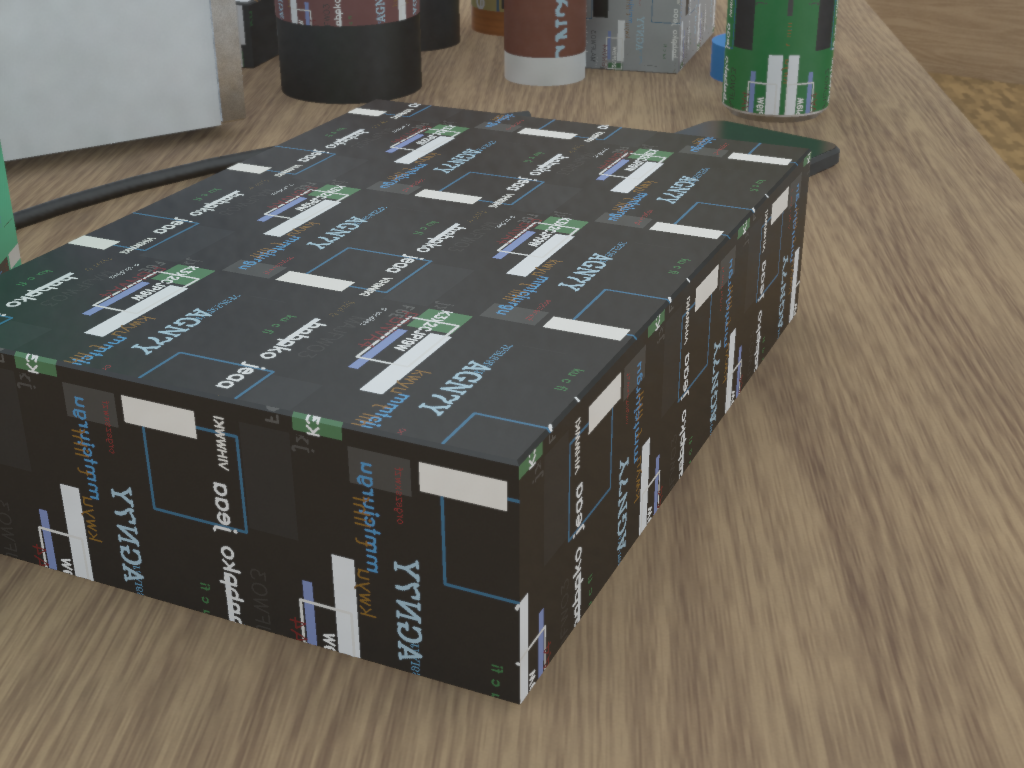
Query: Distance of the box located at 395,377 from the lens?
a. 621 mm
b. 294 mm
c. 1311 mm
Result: b
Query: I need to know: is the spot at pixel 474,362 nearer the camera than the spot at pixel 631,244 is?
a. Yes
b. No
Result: a
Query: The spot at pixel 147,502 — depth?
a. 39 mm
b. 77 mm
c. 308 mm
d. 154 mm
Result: c
